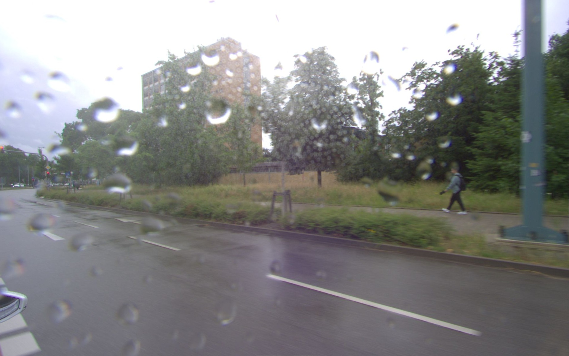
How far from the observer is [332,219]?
8.03m

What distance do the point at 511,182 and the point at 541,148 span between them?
9.46 meters

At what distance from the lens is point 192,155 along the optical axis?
3034cm

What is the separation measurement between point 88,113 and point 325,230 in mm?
76412

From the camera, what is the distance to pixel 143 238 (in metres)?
8.25

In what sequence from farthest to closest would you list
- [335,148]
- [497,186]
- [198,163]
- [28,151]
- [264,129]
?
[28,151] > [198,163] > [335,148] > [497,186] > [264,129]

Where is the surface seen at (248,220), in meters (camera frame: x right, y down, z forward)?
(-1.30, 1.28, 10.45)

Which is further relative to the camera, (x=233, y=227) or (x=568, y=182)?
(x=568, y=182)

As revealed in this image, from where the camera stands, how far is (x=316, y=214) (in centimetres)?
881

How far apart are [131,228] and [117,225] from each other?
1.06 meters

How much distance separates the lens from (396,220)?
23.7 feet

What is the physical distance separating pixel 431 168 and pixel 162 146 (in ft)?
94.0

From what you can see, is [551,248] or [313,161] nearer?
[551,248]

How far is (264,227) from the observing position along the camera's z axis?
9650 mm

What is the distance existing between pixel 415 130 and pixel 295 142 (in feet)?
56.1

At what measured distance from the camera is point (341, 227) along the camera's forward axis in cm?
778

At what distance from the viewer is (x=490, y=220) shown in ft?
30.7

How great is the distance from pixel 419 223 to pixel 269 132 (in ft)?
17.4

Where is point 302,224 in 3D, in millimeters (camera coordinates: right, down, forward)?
(521, 1197, 8761)

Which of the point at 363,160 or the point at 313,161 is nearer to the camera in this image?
the point at 313,161

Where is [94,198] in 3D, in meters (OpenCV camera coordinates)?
(-13.67, 1.06, 20.94)

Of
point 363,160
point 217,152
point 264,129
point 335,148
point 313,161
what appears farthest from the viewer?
point 217,152

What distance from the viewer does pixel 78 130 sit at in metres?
67.2
